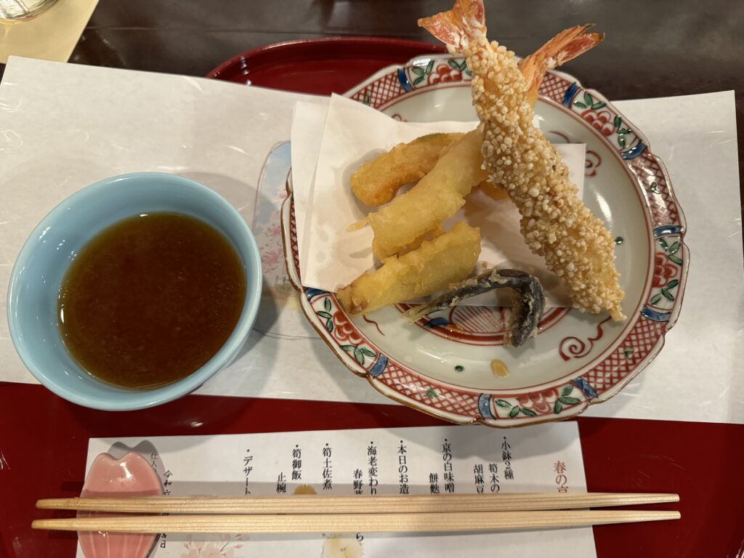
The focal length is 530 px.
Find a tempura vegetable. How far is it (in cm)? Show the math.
Location: (415, 272)
Opposite edges: (343, 306), (479, 242)
Span in the image = sqrt((479 - 343)^2 + (306 - 242)^2) = 150 px
True span ≈ 6.0 cm
Depth = focal length * true span / span in the image = 530 * 6.0 / 150 = 21.2 cm
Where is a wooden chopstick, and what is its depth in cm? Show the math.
Location: (348, 523)
Opposite edges: (35, 527), (678, 514)
Span in the image = sqrt((678 - 35)^2 + (527 - 514)^2) = 643 px
True span ≈ 23.4 cm
Depth = focal length * true span / span in the image = 530 * 23.4 / 643 = 19.3 cm
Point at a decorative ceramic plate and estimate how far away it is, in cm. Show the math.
Location: (478, 331)
Opposite edges: (413, 405), (636, 128)
Span in the image = sqrt((636 - 413)^2 + (405 - 128)^2) = 356 px
True span ≈ 14.6 cm
Depth = focal length * true span / span in the image = 530 * 14.6 / 356 = 21.7 cm
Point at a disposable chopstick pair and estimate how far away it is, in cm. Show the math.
Location: (353, 510)
Opposite edges: (32, 524), (679, 515)
Span in the image = sqrt((679 - 32)^2 + (524 - 515)^2) = 647 px
True span ≈ 23.8 cm
Depth = focal length * true span / span in the image = 530 * 23.8 / 647 = 19.5 cm
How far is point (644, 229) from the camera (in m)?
0.227
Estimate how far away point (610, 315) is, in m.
0.217
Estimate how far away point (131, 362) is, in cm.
19.8
